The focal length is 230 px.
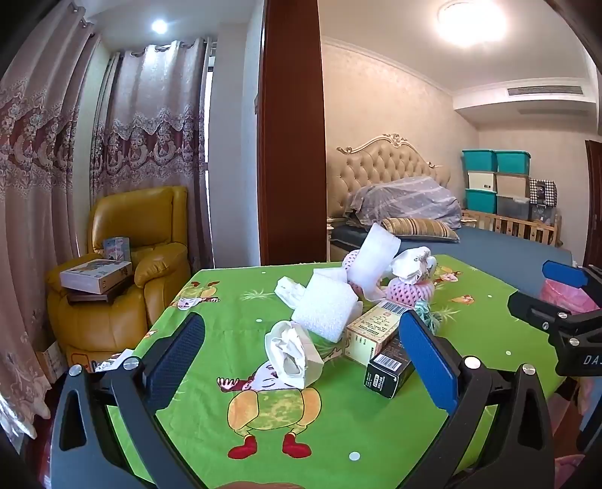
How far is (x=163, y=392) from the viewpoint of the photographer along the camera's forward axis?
0.201 ft

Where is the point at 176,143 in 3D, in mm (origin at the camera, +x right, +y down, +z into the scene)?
(-1031, -863, 1552)

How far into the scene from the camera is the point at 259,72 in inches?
29.16

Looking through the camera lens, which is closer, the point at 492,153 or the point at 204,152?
the point at 204,152

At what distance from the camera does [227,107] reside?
1414 mm

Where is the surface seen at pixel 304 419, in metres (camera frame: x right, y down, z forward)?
(0.002, 0.172, 0.189)

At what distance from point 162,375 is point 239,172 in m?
1.637

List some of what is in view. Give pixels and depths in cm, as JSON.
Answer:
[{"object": "yellow armchair", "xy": [143, 240], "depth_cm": 133.6}, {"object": "table", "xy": [233, 301], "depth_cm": 45.0}, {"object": "crumpled white tissue", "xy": [291, 351], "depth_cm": 23.3}]

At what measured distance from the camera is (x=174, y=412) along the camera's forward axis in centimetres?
18.0

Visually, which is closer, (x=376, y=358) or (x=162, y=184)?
(x=376, y=358)

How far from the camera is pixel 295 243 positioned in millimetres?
936

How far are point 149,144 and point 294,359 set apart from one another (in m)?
2.034

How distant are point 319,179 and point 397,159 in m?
1.891

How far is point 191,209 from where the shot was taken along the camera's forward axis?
1.675 m

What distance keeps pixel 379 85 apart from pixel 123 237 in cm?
303.4

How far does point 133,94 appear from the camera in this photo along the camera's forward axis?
4.145 feet

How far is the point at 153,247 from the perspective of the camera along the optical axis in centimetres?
129.7
